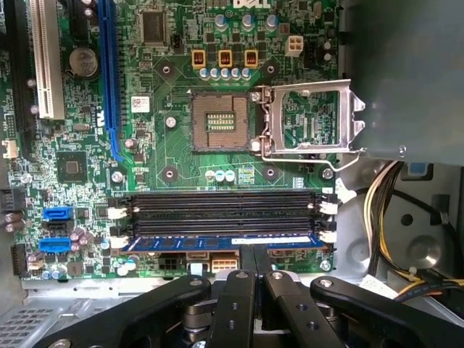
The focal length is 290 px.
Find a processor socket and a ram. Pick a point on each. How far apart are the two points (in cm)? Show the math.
Processor socket: pixel (221, 121), depth ≈ 20.8 cm
Ram: pixel (217, 241), depth ≈ 20.3 cm
Offset in the image plane ≈ 8.6 cm
Depth offset = 20.8 − 20.3 = 0.5 cm
Total distance = √(offset in the image plane² + depth offset²) = √(8.6² + 0.5²) = 8.6 cm
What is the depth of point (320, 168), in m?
0.215
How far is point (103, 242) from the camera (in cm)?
21.6
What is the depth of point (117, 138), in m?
0.202
